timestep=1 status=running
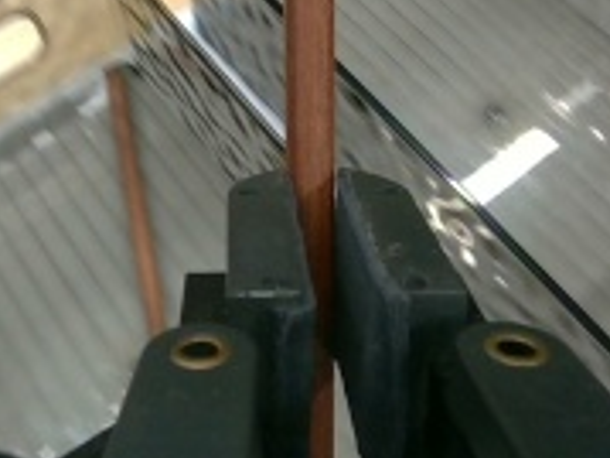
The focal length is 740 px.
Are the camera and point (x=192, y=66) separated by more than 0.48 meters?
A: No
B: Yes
A
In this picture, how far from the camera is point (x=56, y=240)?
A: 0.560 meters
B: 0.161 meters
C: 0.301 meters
C
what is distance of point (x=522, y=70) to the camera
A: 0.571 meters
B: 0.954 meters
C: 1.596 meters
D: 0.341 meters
D
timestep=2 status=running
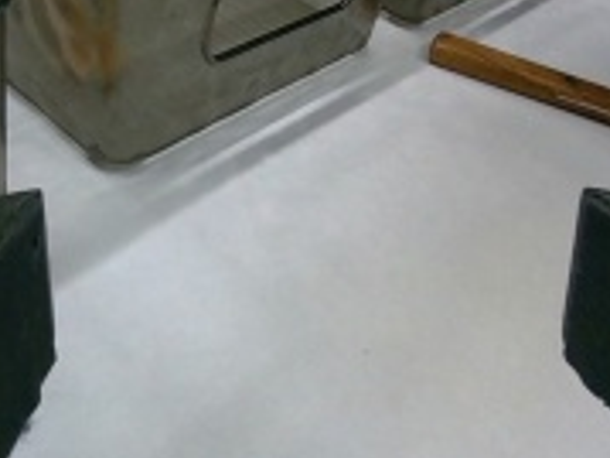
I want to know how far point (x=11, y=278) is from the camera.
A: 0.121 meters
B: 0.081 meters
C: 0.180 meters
B
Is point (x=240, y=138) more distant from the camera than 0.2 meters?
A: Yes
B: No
A
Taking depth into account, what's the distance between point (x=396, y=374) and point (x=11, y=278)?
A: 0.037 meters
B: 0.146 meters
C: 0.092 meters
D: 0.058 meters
B
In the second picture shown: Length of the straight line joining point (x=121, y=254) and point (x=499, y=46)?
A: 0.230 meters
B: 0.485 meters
A
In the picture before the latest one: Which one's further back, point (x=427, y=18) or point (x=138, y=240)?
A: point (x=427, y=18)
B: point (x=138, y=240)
A
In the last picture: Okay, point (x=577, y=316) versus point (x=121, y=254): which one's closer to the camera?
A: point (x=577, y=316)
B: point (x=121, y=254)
A
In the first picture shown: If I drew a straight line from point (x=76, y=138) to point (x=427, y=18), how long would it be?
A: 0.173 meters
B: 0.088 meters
A
